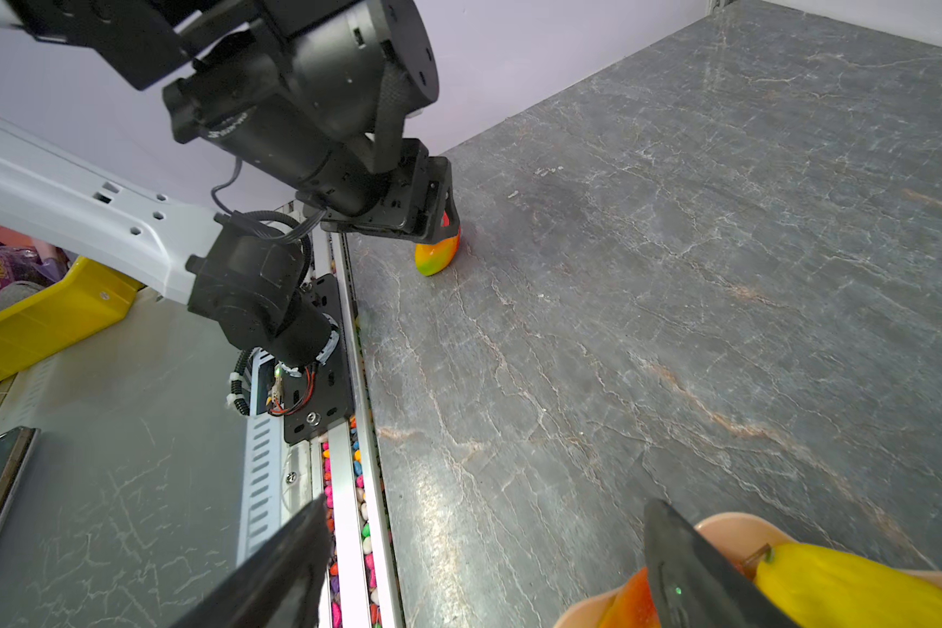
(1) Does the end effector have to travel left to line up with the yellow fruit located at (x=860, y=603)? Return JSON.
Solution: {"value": false}
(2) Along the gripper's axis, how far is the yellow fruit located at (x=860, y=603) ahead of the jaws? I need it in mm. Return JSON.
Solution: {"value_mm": 13}
